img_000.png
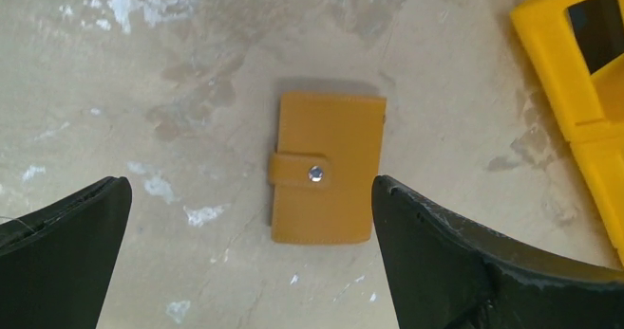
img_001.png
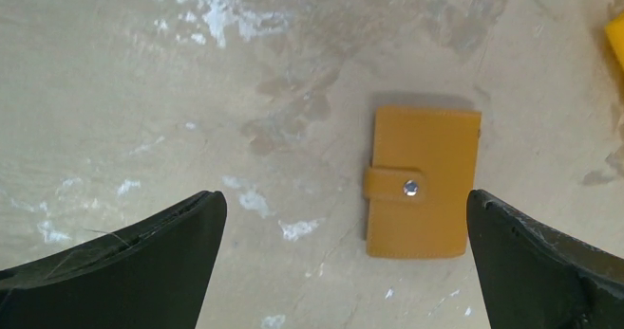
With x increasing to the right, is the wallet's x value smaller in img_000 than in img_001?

yes

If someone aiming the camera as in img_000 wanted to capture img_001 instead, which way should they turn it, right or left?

left

